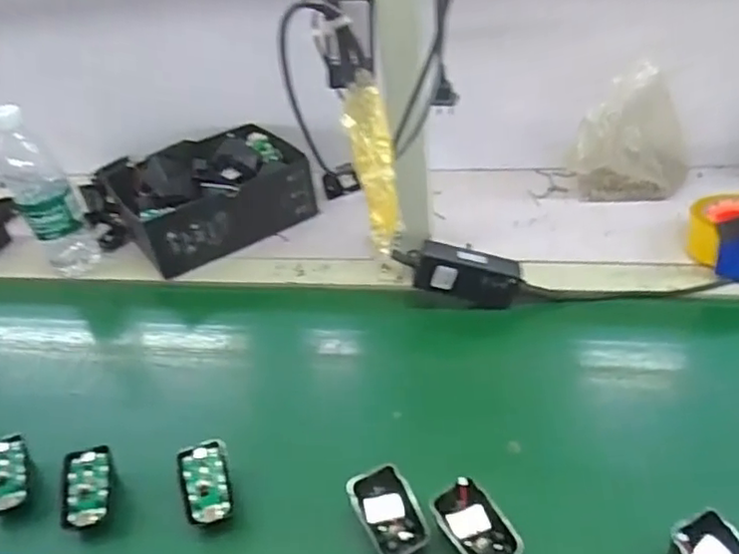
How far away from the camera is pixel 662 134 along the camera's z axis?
81.3 cm

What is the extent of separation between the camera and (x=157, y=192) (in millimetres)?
856

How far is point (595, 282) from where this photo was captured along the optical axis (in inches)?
28.21

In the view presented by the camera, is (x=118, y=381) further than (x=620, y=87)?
No

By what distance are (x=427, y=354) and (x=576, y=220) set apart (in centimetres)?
25.8

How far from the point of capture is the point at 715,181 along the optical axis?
33.52 inches

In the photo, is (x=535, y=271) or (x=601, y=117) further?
(x=601, y=117)

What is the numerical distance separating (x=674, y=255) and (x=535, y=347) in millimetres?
192

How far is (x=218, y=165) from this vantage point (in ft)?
2.920

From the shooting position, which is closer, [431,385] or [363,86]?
[363,86]

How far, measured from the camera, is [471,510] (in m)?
0.507

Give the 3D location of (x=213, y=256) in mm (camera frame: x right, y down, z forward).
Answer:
(-204, -27, 829)

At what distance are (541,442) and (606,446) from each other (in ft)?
0.238

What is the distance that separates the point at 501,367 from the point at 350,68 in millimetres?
570

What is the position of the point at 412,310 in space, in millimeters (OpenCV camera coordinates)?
(53, 40, 767)

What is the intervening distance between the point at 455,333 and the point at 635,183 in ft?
1.083

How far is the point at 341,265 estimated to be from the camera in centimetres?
80.9

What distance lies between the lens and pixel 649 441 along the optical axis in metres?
0.734

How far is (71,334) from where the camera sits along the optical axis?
0.783m

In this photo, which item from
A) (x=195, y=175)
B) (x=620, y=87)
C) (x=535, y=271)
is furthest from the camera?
(x=195, y=175)

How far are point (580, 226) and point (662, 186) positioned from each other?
0.158m

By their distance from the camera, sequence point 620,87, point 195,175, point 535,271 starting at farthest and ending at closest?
point 195,175
point 620,87
point 535,271

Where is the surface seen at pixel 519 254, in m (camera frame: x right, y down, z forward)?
(0.181, -0.027, 0.766)
